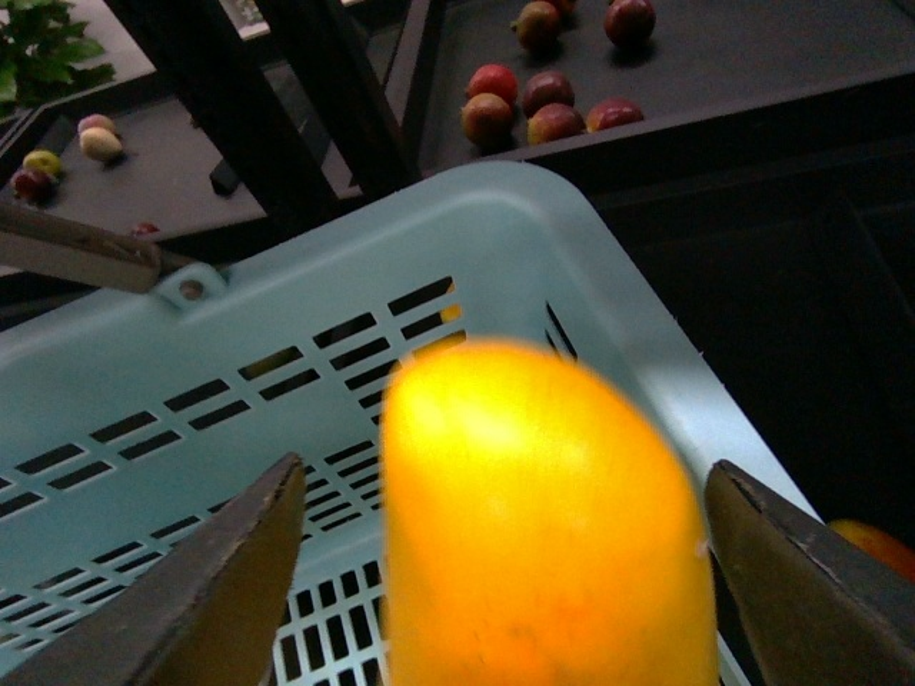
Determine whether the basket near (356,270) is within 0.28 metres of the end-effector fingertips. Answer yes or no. Yes
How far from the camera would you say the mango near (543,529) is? 0.088 metres
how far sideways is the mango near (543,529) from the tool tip Right: 0.005 metres
